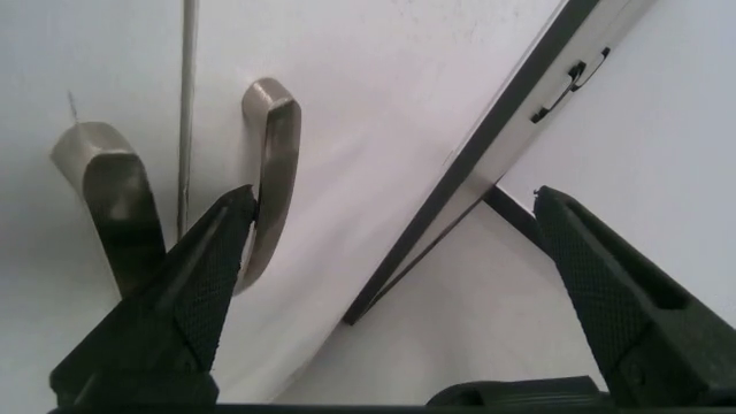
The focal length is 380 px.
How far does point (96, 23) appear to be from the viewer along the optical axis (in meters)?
0.072

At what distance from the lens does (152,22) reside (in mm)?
81

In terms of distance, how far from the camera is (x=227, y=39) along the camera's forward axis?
0.323 feet

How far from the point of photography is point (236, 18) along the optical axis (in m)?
0.097

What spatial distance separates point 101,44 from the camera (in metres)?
0.076

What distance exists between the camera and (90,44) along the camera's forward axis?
0.074 meters

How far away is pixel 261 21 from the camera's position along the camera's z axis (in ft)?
0.339

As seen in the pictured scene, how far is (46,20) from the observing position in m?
0.066

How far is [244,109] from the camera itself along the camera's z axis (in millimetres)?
121
